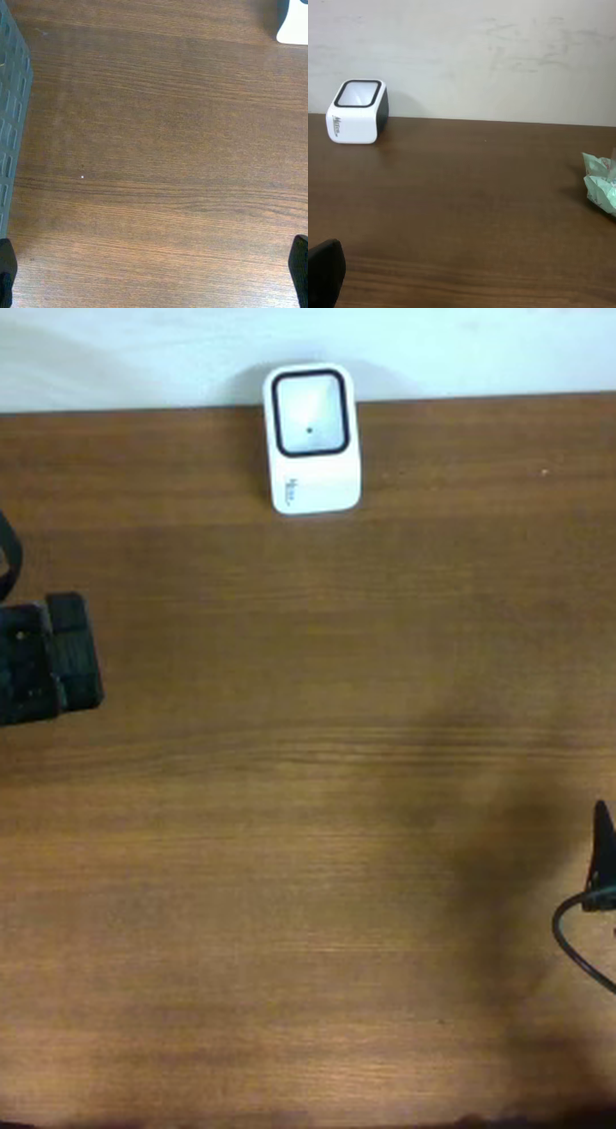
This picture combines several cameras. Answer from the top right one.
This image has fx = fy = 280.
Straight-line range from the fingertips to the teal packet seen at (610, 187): 30.2 cm.
